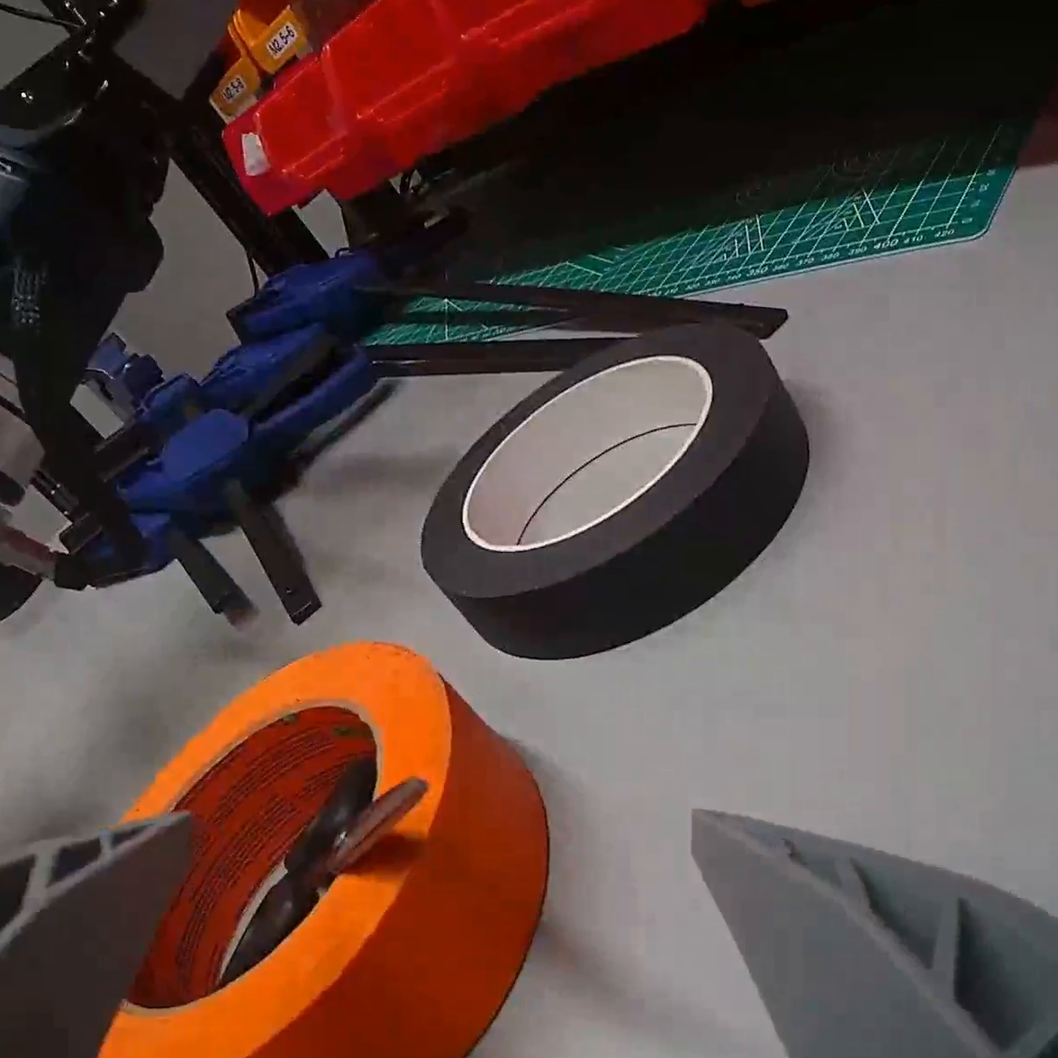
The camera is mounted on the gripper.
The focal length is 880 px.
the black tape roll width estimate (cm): 9.8
